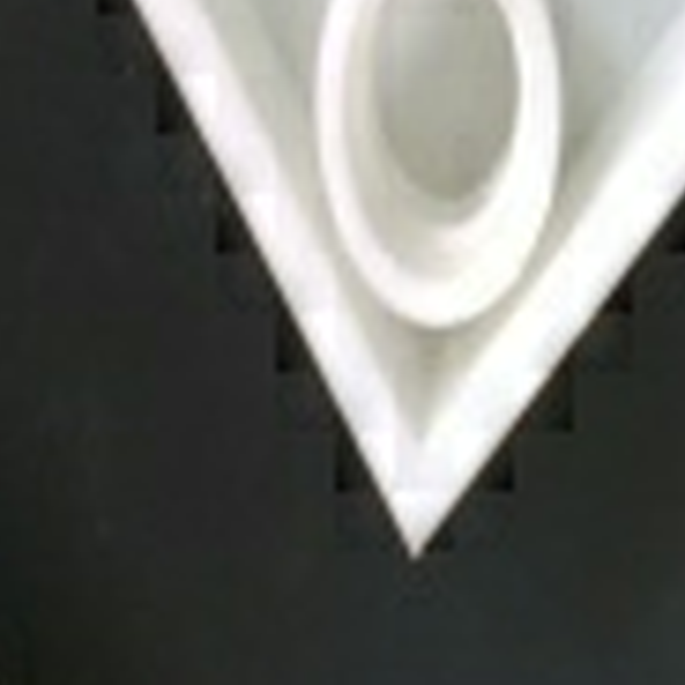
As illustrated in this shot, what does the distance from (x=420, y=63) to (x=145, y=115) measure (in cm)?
4.4

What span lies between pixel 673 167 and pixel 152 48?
0.081 meters

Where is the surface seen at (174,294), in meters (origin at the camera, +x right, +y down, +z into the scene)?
(-0.027, -0.004, 0.197)

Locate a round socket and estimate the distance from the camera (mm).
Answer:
(435, 70), 184 mm

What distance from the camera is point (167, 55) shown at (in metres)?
0.176

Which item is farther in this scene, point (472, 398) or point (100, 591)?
point (100, 591)

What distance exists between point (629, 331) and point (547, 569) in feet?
0.089

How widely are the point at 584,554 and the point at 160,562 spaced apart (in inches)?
2.81

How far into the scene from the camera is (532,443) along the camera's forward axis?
0.194 m

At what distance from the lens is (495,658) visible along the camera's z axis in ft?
0.657

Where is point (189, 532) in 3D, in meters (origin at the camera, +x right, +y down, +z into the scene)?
(-0.025, 0.018, 0.203)

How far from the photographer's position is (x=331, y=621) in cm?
20.2

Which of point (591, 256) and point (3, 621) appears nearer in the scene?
point (591, 256)

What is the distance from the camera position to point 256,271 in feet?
0.639

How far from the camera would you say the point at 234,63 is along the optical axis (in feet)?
0.581

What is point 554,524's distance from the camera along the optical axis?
0.195 metres

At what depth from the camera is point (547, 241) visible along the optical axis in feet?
0.597

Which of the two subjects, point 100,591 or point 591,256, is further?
point 100,591
